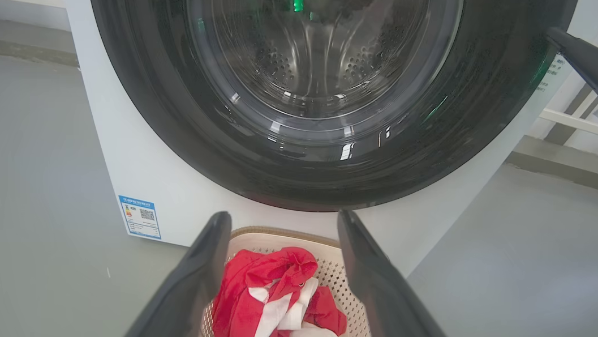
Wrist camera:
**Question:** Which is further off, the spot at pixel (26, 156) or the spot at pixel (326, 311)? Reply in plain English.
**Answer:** The farther one is the spot at pixel (26, 156).

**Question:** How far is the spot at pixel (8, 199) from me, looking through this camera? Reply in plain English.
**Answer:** I'd estimate 59.9 cm.

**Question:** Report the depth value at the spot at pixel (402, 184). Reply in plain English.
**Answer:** About 39.2 cm from the camera.

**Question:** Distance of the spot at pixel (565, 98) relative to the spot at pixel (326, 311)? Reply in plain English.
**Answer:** approx 154.9 cm

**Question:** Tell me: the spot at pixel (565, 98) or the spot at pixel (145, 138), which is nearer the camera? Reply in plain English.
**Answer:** The spot at pixel (145, 138) is closer to the camera.

